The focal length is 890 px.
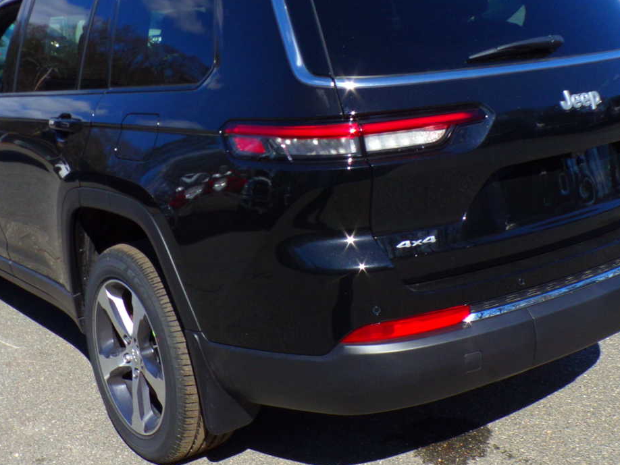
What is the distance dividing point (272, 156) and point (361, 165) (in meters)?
0.27

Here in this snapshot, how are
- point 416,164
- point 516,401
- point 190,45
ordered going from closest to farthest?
point 416,164 → point 190,45 → point 516,401

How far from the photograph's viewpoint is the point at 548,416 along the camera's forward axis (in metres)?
3.57

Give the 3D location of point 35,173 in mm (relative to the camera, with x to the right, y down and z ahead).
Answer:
(-1183, -257, 3834)

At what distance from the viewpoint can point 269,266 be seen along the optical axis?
8.60 ft

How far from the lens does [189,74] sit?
9.70ft

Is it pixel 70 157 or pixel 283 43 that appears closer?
pixel 283 43

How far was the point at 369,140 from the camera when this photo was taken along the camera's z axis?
2496 mm

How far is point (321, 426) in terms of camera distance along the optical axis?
3.66 metres

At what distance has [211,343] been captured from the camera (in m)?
2.90

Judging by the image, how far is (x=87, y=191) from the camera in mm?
3368

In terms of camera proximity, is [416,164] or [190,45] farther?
[190,45]

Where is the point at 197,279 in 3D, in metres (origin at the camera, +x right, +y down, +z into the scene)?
(-0.36, 0.15, 2.86)

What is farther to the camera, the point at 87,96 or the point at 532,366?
the point at 87,96

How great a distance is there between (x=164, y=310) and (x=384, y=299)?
86 centimetres

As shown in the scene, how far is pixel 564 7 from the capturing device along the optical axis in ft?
10.2

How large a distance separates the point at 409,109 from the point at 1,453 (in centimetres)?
219

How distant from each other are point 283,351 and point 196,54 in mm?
1033

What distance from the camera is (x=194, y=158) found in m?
2.79

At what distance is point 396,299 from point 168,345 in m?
0.88

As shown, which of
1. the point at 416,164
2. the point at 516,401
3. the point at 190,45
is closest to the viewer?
the point at 416,164

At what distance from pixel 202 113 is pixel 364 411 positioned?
105 cm

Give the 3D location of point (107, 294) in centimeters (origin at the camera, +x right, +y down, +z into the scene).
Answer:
(-78, 24, 345)
